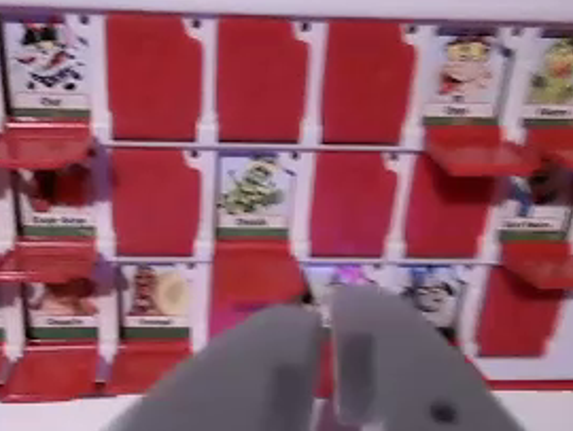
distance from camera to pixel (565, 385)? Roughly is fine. 277 mm.
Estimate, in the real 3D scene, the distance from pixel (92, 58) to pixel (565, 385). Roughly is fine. 204 mm.
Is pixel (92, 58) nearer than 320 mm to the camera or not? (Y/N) Y.
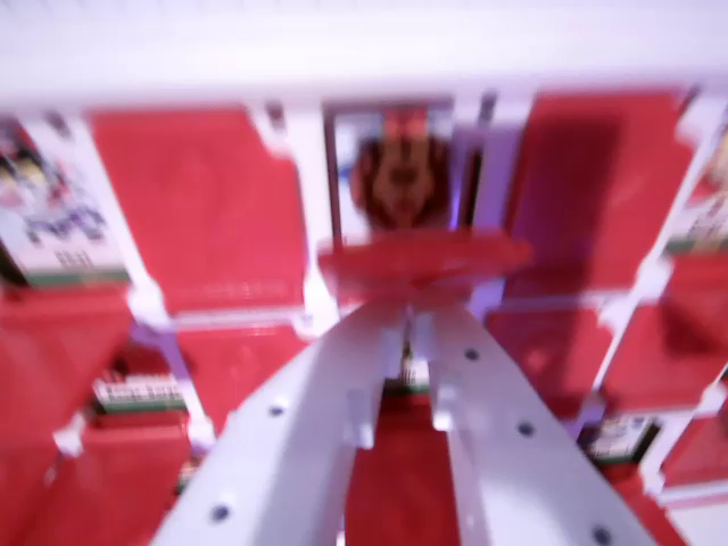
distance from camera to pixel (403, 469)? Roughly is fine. 87 mm.
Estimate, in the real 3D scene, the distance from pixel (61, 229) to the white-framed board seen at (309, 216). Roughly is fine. 47 mm.
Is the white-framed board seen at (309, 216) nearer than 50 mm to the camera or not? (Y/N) N.
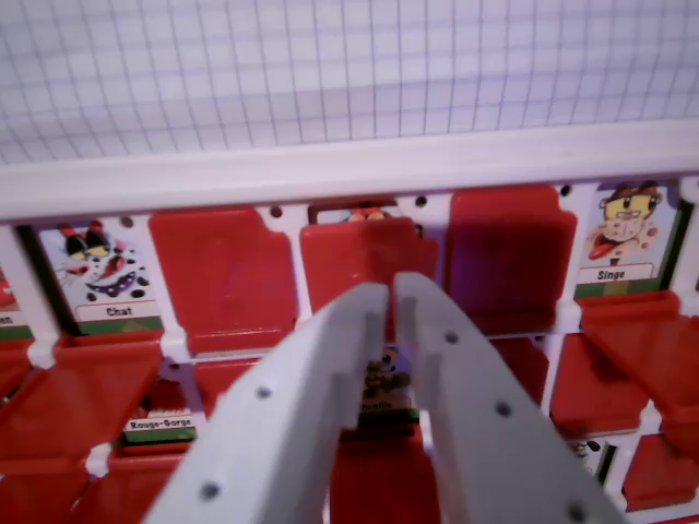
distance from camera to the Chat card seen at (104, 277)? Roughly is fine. 92 mm.
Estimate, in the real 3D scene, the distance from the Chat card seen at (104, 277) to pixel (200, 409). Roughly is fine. 42 mm.
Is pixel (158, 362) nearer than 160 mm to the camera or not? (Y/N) Y.
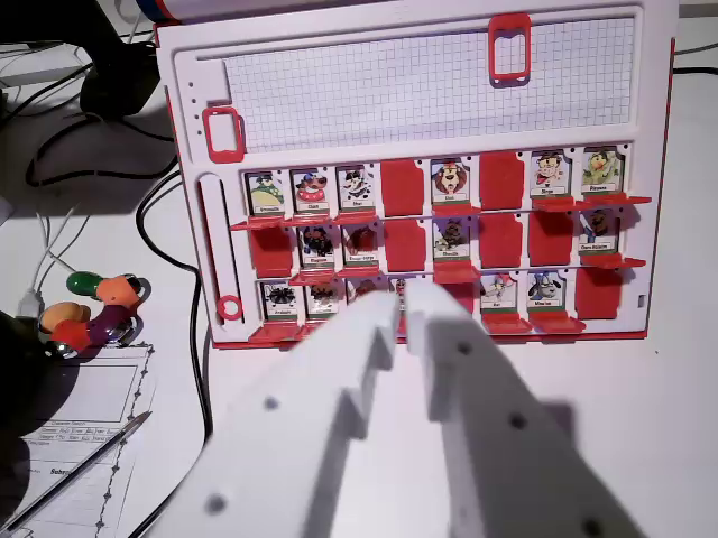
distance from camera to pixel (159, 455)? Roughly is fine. 268 mm.
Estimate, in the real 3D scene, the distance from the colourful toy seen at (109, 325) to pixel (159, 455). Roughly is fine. 109 mm.
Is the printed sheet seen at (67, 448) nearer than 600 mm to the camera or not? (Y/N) Y.
